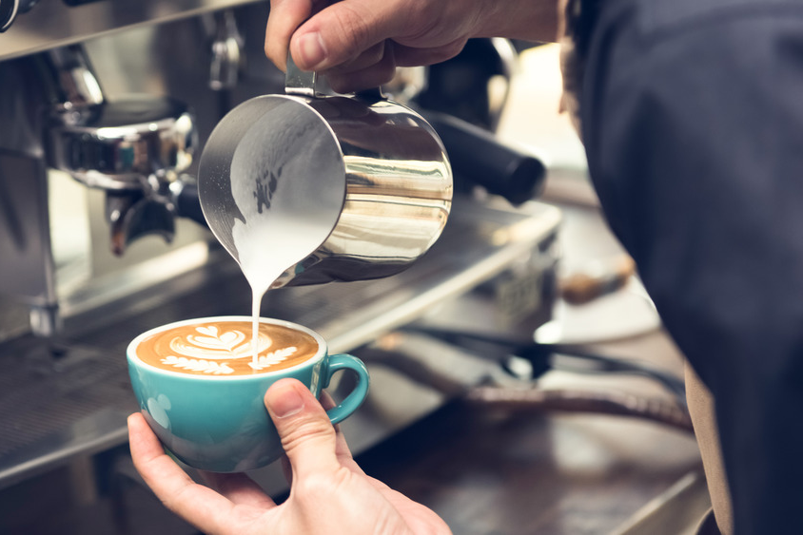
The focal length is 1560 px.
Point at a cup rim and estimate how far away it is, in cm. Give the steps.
Pixel: (223, 378)
Edges: (126, 350), (325, 346)
Apparent size = sqrt((325 - 126)**2 + (350 - 346)**2) = 199 px
True size ~ 10.0 cm
Distance = focal length * true size / apparent size = 1560 * 10.0 / 199 = 78.4 cm
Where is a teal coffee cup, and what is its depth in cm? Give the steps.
Pixel: (229, 387)
Edges: (136, 396), (366, 372)
Apparent size = sqrt((366 - 136)**2 + (396 - 372)**2) = 231 px
True size ~ 11.4 cm
Distance = focal length * true size / apparent size = 1560 * 11.4 / 231 = 77.0 cm
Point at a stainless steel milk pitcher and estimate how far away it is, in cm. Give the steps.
Pixel: (327, 181)
Edges: (202, 162), (449, 200)
Apparent size = sqrt((449 - 202)**2 + (200 - 162)**2) = 250 px
True size ~ 12.5 cm
Distance = focal length * true size / apparent size = 1560 * 12.5 / 250 = 78.0 cm
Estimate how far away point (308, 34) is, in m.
0.76
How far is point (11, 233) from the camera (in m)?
1.00
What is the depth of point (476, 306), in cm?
118.4
